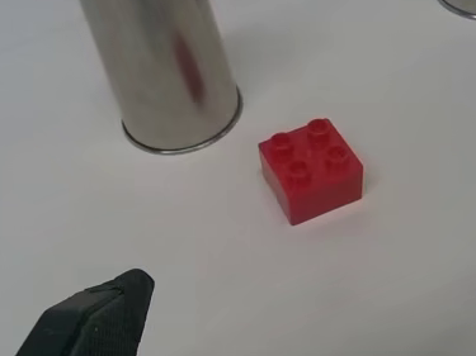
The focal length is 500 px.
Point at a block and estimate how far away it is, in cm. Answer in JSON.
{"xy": [311, 169], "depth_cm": 18.5}
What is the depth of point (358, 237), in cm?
18.9
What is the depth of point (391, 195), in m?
0.198
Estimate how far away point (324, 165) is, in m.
0.189
